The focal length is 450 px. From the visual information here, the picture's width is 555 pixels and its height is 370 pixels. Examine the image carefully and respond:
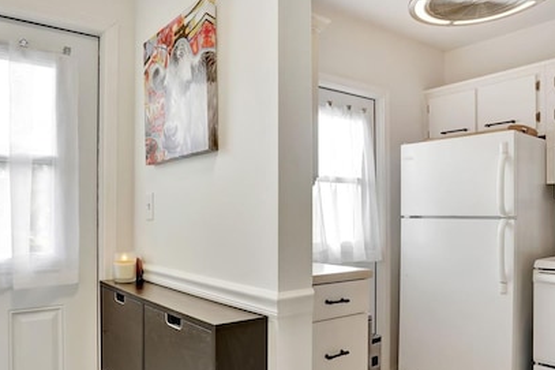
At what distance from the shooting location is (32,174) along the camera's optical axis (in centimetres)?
198

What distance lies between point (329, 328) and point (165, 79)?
1.35 meters

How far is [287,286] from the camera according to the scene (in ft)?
4.60

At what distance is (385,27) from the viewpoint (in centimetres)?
353

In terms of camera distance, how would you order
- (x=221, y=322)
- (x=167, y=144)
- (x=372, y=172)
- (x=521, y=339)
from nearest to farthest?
(x=221, y=322)
(x=167, y=144)
(x=521, y=339)
(x=372, y=172)

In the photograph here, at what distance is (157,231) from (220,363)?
93 centimetres

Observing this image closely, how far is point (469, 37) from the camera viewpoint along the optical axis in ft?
12.2

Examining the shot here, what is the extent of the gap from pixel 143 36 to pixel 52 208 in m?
0.96

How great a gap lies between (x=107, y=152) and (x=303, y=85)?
120cm

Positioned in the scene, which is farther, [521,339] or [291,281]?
[521,339]

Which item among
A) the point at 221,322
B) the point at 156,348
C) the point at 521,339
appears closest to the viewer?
the point at 221,322

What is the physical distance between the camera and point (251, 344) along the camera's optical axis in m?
1.37

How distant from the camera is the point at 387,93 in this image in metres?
3.53

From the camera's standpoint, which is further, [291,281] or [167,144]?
[167,144]

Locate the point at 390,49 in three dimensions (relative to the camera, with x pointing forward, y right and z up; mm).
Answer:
(3589, 871, 1042)

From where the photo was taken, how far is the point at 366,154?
3.42 m

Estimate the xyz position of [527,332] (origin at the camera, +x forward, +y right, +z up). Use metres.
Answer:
(2.90, 1.59, -0.95)

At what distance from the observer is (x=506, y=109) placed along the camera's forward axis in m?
3.34

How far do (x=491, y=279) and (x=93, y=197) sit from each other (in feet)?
8.02

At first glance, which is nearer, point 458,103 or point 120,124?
point 120,124

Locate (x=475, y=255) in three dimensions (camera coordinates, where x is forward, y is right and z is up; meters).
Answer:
(2.97, 1.29, -0.47)

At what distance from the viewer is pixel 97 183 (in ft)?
7.27

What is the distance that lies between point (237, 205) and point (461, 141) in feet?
6.80
